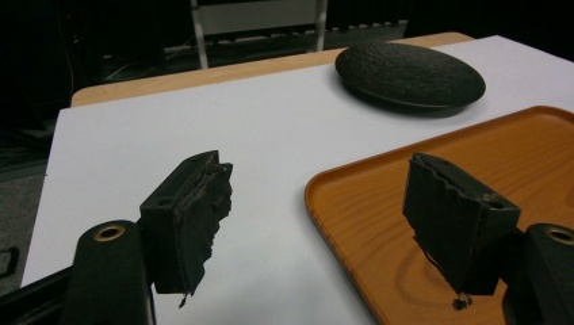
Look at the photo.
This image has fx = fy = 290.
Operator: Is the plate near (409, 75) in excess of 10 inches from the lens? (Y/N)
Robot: Y
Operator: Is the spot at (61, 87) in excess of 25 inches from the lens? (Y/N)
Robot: Y
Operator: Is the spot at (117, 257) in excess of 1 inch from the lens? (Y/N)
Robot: Y
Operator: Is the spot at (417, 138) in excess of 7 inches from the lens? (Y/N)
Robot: Y
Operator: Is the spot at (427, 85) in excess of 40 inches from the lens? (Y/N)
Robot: N
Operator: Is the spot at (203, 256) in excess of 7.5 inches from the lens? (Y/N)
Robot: N
